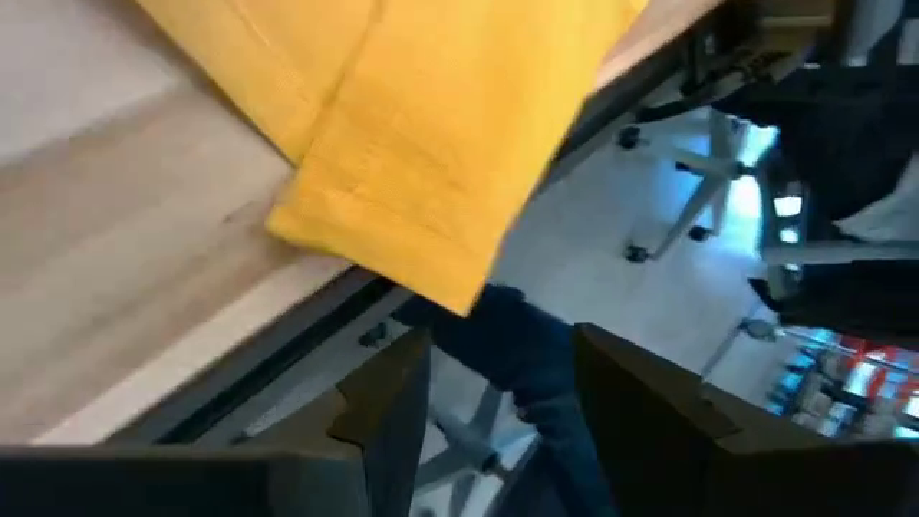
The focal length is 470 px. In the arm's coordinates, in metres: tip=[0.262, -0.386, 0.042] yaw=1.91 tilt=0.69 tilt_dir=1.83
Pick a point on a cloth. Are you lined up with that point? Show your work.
Cloth: at (412, 95)
Where the gripper would land if lowered vertically: (414, 288)
Error right in the picture ≈ 0.001 m
Error up in the picture ≈ 0.054 m
Picture right, in the arm's axes = (cos(yaw), sin(yaw)) = (cos(1.91), sin(1.91)) = (-0.333, 0.943)
Picture up, in the arm's axes = (-sin(yaw), cos(yaw)) = (-0.943, -0.333)
Move = error right · picture right + error up · picture up = 0.001 · (-0.333, 0.943) + 0.054 · (-0.943, -0.333) = (-0.051, -0.017) m
New position = tip + move = (0.262, -0.386) + (-0.051, -0.017) = (0.211, -0.403) m
Distance to move = √((-0.051)² + (-0.017)²) = 0.054 m
Lined up (within 0.02 m)? 0.054 ≥ 0.02, so no
